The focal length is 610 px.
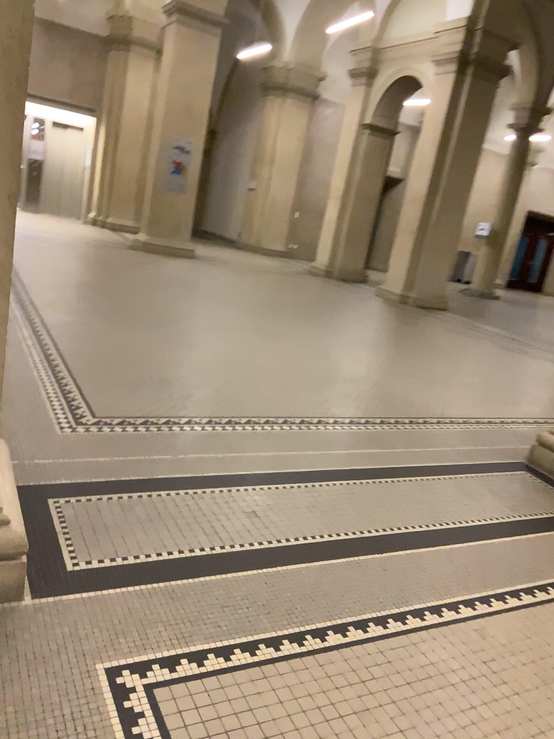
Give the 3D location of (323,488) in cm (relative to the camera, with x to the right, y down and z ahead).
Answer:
(22, 60, 290)

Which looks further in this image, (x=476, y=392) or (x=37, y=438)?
(x=476, y=392)

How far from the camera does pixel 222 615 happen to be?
1.87 metres

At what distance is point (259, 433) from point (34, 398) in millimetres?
1216

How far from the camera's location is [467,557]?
249 cm

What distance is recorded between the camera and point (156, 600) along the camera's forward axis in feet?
6.13

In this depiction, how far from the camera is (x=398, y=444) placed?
11.9ft

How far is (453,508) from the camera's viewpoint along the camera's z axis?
9.63ft

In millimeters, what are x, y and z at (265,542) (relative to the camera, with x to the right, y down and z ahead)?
(-40, 687, 2330)

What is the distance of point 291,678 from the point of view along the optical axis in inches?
65.8

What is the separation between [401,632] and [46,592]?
1.10 metres

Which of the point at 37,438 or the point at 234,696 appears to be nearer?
the point at 234,696

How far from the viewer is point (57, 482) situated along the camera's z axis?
2.45 meters

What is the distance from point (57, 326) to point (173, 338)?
88cm

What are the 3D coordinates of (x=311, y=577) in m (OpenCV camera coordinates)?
(0.13, 0.76, 2.16)

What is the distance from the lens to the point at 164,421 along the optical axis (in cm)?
331

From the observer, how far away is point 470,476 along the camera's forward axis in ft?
11.1

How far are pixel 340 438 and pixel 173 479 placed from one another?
47.3 inches

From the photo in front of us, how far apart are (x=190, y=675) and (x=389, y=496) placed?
1.56 m

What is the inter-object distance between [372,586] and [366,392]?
8.04ft

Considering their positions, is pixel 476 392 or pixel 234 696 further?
pixel 476 392

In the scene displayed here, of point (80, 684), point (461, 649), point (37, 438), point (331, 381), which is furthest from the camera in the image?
point (331, 381)

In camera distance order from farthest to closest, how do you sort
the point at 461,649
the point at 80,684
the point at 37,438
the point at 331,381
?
the point at 331,381 → the point at 37,438 → the point at 461,649 → the point at 80,684
